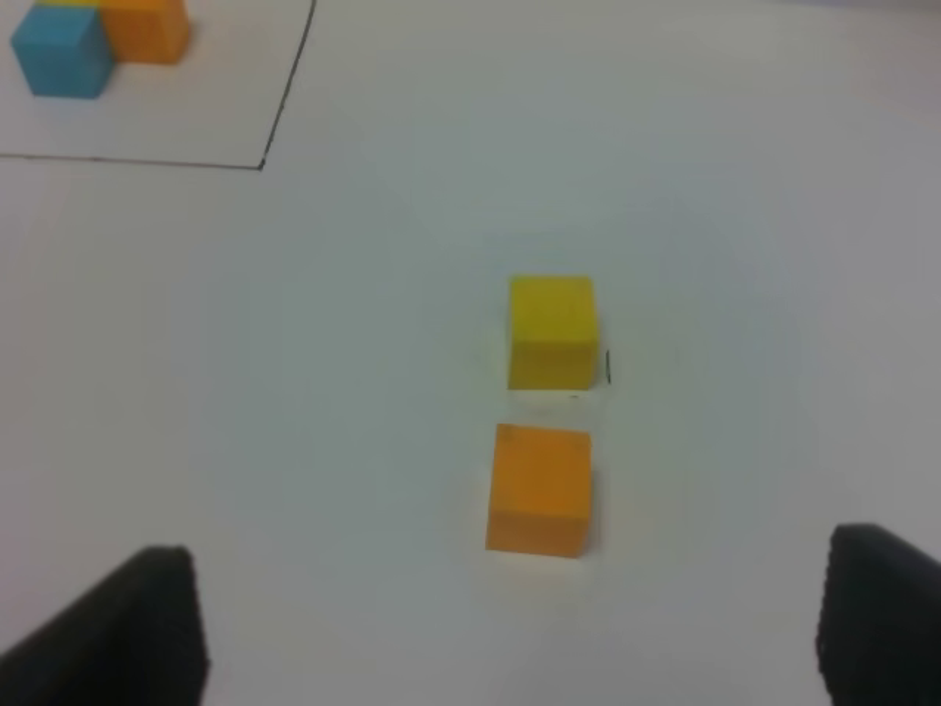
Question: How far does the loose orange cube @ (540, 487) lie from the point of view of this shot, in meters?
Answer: Around 0.356 meters.

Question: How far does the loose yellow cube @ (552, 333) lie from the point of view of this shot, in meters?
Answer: Around 0.403 meters.

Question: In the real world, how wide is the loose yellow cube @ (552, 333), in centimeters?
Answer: I'd estimate 4.0 centimeters.

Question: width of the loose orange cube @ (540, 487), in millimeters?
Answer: 40 millimeters

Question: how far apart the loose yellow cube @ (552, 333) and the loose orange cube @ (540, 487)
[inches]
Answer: My estimate is 3.1 inches.

